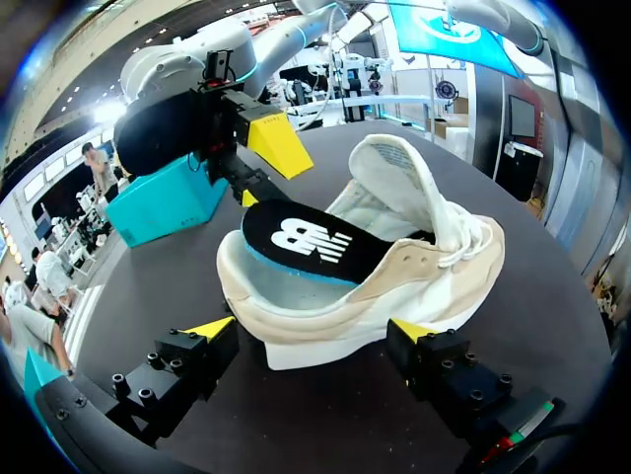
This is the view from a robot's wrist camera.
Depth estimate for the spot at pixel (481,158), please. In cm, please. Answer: 134 cm
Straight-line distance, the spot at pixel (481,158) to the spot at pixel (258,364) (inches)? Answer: 86 in
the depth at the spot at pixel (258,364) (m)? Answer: 0.17 m
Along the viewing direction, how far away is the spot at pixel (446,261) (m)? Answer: 0.11 m
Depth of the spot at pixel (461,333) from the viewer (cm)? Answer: 15 cm
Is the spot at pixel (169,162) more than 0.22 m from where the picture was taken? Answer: no
